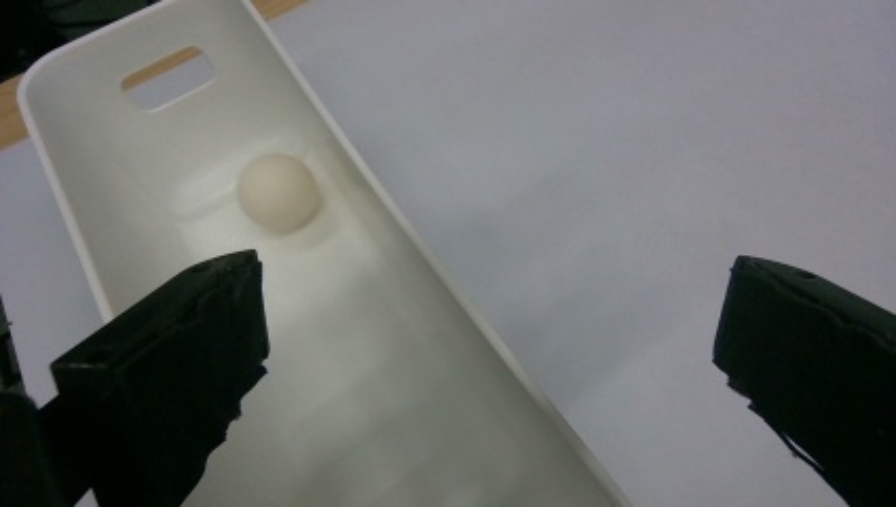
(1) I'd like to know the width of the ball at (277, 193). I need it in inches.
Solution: 1.6 in.
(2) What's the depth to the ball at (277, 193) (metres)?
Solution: 0.236 m.
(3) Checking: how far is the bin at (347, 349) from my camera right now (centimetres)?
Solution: 22.6 cm.
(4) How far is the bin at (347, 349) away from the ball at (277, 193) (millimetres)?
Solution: 88 mm.
